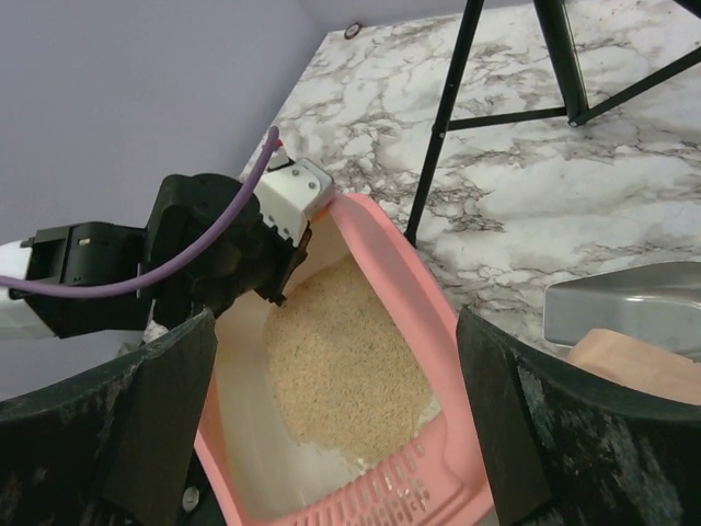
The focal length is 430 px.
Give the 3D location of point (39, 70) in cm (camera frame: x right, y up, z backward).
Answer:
(-45.3, 28.1, -61.4)

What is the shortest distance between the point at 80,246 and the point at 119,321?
6.3cm

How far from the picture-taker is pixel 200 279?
0.345m

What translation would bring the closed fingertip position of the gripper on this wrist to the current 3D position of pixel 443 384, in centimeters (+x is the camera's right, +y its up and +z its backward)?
(7.2, -6.7, -16.5)

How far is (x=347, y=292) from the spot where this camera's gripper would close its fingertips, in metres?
0.386

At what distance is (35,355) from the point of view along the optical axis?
71.7 centimetres

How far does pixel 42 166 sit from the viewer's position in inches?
25.44

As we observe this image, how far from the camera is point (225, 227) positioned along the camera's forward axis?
0.312 m

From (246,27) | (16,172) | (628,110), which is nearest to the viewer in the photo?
(628,110)

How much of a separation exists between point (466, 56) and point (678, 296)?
0.843ft

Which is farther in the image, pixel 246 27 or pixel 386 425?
pixel 246 27

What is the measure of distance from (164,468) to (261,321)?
459 mm

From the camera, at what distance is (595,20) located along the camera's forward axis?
1.672 ft

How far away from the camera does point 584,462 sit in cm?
6.8

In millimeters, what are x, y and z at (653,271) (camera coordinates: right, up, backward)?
(238, -5, -337)

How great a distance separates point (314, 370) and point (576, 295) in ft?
0.964

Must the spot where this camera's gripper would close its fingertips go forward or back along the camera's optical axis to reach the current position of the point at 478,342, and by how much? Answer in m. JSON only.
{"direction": "back", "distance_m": 0.023}

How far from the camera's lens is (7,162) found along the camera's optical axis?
618mm

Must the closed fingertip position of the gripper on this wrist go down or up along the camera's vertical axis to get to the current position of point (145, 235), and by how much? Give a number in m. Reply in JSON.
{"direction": "up", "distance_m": 0.044}

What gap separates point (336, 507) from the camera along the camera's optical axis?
344 mm

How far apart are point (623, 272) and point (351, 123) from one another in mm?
477

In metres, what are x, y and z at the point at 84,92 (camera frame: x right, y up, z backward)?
(-0.415, 0.267, -0.657)

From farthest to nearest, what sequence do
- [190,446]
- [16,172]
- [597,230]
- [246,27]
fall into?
[246,27]
[16,172]
[597,230]
[190,446]

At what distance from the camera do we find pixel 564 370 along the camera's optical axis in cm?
9.2

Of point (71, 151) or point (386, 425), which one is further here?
point (71, 151)

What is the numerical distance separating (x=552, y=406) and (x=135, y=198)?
800 mm
